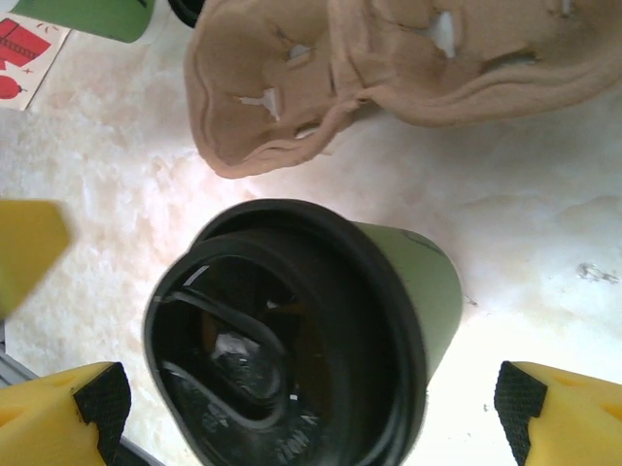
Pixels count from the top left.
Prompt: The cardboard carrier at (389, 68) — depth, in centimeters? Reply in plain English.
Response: From the lens, the cardboard carrier at (389, 68) is about 16.2 centimeters away.

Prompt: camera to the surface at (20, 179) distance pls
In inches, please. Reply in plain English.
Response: The surface at (20, 179) has a depth from the camera of 18.9 inches.

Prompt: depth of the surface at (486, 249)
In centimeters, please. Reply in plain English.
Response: The surface at (486, 249) lies at roughly 17.7 centimeters from the camera.

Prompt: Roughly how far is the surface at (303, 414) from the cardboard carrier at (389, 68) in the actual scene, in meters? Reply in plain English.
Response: The actual distance between the surface at (303, 414) and the cardboard carrier at (389, 68) is close to 0.138 meters.

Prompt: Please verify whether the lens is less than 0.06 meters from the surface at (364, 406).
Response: Nope.

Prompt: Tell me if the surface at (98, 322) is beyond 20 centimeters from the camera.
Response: Yep.

